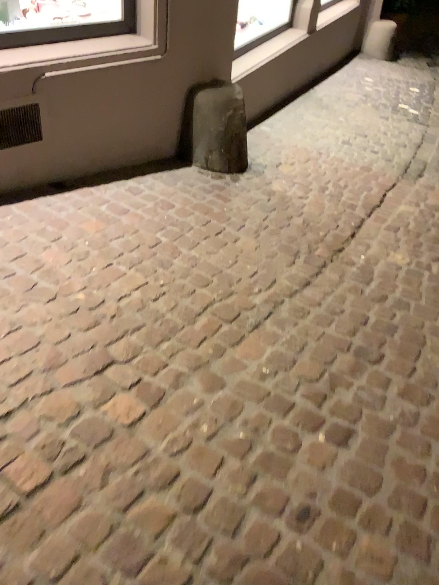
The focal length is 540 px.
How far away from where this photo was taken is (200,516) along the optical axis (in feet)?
4.43

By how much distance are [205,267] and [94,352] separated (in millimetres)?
706

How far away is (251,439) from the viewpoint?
1.58 m

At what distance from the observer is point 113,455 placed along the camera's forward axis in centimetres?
149

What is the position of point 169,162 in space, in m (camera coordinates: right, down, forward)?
(-0.29, -0.76, 3.15)

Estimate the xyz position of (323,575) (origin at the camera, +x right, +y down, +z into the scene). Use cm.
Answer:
(24, 65, 125)

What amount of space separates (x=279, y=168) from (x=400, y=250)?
1.06 metres

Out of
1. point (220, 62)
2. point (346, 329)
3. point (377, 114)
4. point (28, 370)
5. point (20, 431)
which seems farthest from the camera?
point (377, 114)

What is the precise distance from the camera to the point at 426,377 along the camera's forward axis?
1871 millimetres

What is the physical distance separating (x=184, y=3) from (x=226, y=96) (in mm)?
519

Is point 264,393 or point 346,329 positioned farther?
point 346,329

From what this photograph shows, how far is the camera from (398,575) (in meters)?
1.27

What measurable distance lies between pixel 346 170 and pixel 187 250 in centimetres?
164

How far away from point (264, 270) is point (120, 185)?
0.95 meters

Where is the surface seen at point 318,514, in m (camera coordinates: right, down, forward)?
(0.25, 0.57, 1.39)

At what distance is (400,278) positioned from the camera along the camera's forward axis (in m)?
2.47

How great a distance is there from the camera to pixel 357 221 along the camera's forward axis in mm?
2950

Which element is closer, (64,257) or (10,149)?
(64,257)

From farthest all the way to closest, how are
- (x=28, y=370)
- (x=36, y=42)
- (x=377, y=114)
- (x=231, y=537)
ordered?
1. (x=377, y=114)
2. (x=36, y=42)
3. (x=28, y=370)
4. (x=231, y=537)

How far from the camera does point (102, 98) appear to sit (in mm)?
2687

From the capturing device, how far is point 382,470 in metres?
1.52

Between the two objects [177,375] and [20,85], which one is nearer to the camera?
[177,375]

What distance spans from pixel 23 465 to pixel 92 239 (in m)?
1.16
